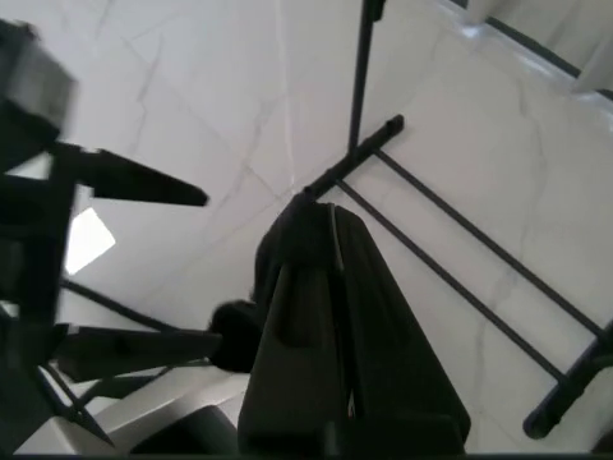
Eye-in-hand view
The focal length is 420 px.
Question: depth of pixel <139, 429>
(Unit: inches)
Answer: 25.3 in

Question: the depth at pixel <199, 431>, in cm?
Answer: 65.6 cm

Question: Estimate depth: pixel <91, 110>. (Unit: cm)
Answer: 124.6 cm

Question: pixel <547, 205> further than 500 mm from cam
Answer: yes

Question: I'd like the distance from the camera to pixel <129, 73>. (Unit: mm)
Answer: 1313 mm

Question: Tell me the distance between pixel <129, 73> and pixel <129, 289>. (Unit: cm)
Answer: 73.6 cm

